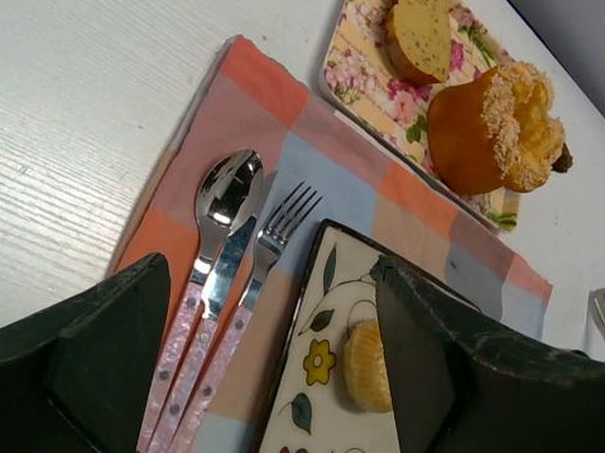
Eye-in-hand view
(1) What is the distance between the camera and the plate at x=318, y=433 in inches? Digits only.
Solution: 14.2
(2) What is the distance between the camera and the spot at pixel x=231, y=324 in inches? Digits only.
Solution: 12.9
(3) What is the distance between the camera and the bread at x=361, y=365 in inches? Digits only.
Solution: 14.2
